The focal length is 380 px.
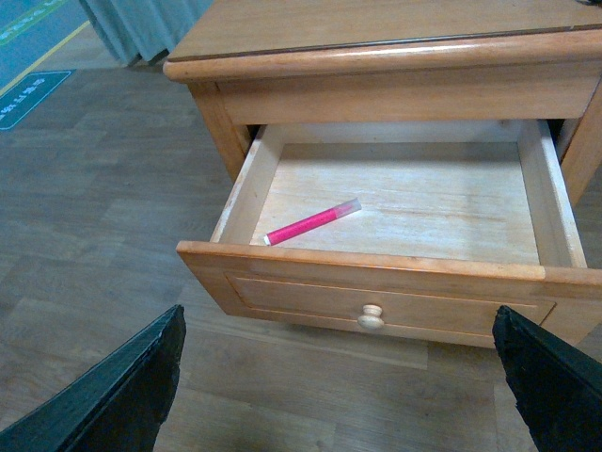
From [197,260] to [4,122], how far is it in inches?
65.48

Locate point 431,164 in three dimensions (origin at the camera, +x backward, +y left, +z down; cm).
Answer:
(-50.7, -17.6, -9.0)

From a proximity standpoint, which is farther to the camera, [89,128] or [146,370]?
[89,128]

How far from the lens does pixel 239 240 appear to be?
449mm

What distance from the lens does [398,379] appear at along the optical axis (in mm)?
626

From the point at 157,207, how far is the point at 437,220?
2.611 ft

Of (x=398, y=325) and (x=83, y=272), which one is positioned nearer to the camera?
(x=398, y=325)

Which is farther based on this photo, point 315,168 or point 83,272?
point 83,272

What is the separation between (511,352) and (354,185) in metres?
0.428

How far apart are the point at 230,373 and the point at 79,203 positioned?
74.1 cm

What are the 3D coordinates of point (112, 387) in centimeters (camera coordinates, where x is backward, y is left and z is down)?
(-7.0, 3.5, 2.9)

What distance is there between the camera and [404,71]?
36.4 cm

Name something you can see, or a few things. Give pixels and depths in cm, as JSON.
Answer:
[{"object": "open drawer", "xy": [376, 293], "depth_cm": 33.8}, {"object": "pink marker", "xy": [310, 223], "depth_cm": 47.3}]

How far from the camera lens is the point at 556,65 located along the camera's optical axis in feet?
1.078

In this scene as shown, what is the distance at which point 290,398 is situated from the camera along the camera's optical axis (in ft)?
2.106

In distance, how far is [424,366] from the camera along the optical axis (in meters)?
0.631

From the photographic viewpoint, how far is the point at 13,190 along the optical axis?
3.917ft

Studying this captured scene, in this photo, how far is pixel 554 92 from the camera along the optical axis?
13.74 inches
